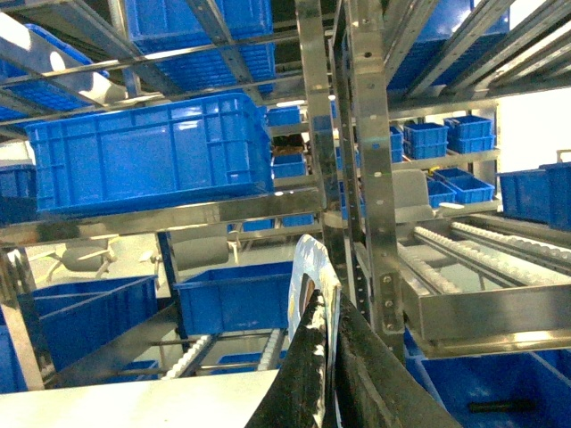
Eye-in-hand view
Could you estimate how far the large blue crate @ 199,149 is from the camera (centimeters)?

It's roughly 62.0 cm from the lens.

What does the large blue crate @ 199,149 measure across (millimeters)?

Roughly 174 mm.

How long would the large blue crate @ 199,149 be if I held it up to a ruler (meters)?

Maybe 0.435 m.

